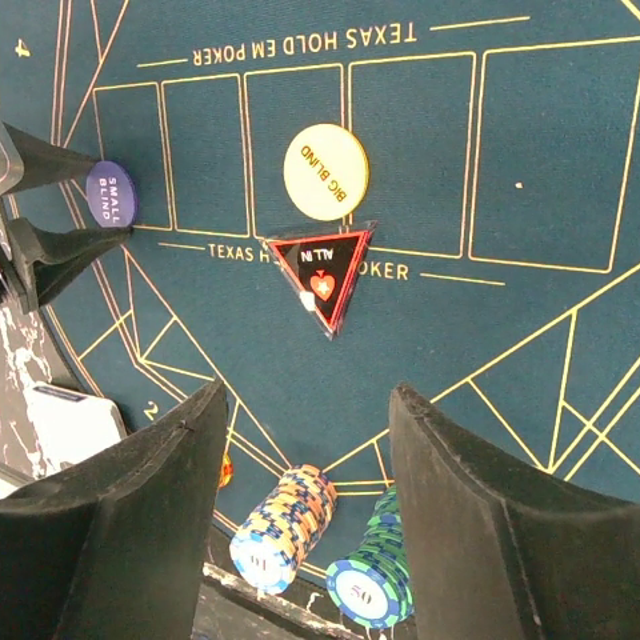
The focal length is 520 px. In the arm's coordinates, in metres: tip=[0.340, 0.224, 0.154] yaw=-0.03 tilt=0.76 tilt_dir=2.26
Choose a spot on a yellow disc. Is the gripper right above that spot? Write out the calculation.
Yellow disc: pixel (327, 170)
Going straight down, the gripper lands at: (451, 294)
Error right in the picture ≈ -0.068 m
Error up in the picture ≈ 0.057 m
Picture right, in the arm's axes = (cos(yaw), sin(yaw)) = (cos(-0.03), sin(-0.03)) = (1.000, -0.030)
Picture up, in the arm's axes = (-sin(yaw), cos(yaw)) = (0.030, 1.000)
Move = error right × picture right + error up × picture up = -0.068 × (1.000, -0.030) + 0.057 × (0.030, 1.000) = (-0.066, 0.059) m
Goal = tip + move = (0.340, 0.224) + (-0.066, 0.059) = (0.274, 0.283) m
Distance to move = √((-0.066)² + 0.059²) = 0.089 m
Lined up (within 0.02 m)? 0.089 ≥ 0.02, so no
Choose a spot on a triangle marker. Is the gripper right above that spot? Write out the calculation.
Triangle marker: pixel (318, 263)
Going straight down, the gripper lands at: (451, 294)
Error right in the picture ≈ -0.071 m
Error up in the picture ≈ 0.009 m
Picture right, in the arm's axes = (cos(yaw), sin(yaw)) = (cos(-0.03), sin(-0.03)) = (1.000, -0.030)
Picture up, in the arm's axes = (-sin(yaw), cos(yaw)) = (0.030, 1.000)
Move = error right × picture right + error up × picture up = -0.071 × (1.000, -0.030) + 0.009 × (0.030, 1.000) = (-0.071, 0.011) m
Goal = tip + move = (0.340, 0.224) + (-0.071, 0.011) = (0.269, 0.235) m
Distance to move = √((-0.071)² + 0.011²) = 0.072 m
Lined up (within 0.02 m)? 0.072 ≥ 0.02, so no
